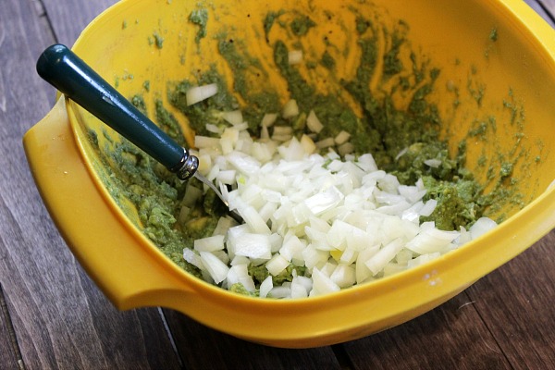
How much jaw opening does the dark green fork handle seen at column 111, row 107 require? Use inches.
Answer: 0.6 in wide.
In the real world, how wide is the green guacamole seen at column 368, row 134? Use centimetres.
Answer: Something like 16.6 cm.
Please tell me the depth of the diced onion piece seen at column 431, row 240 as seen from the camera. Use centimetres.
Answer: Maybe 49.7 cm.
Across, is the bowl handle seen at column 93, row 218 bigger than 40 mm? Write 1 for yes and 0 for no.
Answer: 0
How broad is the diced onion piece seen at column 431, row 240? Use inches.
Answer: Around 0.5 in across.
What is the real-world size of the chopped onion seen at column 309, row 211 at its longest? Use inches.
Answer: 6.9 in end to end.
